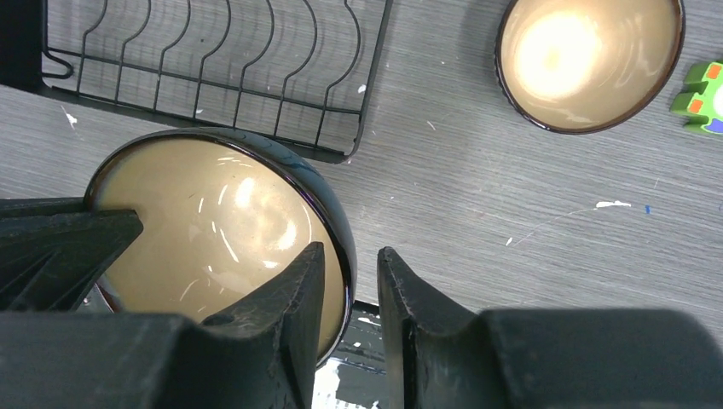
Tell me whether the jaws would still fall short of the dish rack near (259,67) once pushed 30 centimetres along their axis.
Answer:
No
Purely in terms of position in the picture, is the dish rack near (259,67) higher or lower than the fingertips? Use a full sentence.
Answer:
In the picture, the dish rack near (259,67) appears higher than the fingertips.
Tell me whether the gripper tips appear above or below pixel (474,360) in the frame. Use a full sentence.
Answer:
In the frame, the gripper tips are above pixel (474,360).
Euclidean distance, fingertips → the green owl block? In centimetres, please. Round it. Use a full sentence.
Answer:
The distance from the fingertips to the green owl block is 30 centimetres.
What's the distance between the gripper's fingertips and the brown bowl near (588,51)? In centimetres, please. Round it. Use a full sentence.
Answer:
Distance from the claw tips to the brown bowl near (588,51) is estimated at 25 centimetres.
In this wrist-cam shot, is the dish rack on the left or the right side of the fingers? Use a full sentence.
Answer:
Relative to the gripper, the dish rack is on the left.
